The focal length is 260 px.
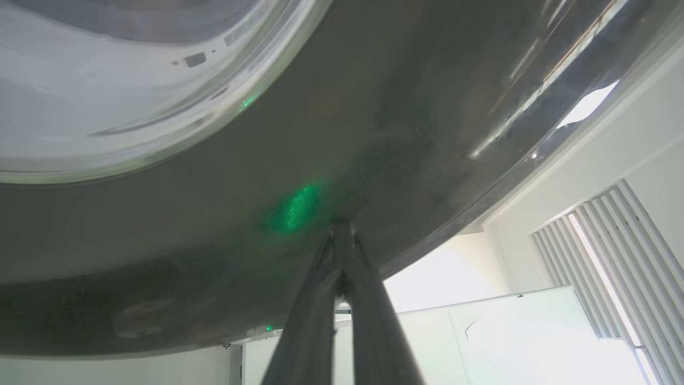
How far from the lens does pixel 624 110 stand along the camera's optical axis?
168.6cm

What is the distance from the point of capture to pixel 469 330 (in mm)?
1227

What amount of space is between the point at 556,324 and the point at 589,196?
1209 millimetres

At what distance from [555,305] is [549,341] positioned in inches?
7.63

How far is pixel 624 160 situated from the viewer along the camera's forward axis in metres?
1.71

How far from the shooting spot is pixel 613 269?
1.77 metres

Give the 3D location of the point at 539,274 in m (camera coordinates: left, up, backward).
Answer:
(-1.720, -0.586, -2.269)

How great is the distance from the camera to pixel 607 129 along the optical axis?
1784 millimetres

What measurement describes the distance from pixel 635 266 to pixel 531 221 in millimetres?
781

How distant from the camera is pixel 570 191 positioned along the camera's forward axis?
6.681ft

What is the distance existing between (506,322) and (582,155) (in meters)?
1.57

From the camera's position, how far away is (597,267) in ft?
6.12

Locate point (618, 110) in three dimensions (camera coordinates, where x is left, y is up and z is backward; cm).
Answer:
(-189.6, 67.8, -171.8)

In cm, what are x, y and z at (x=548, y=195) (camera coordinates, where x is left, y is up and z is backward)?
(-174.8, 10.1, -220.6)

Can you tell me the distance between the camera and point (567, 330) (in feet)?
4.22

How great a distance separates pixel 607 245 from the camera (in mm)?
1818
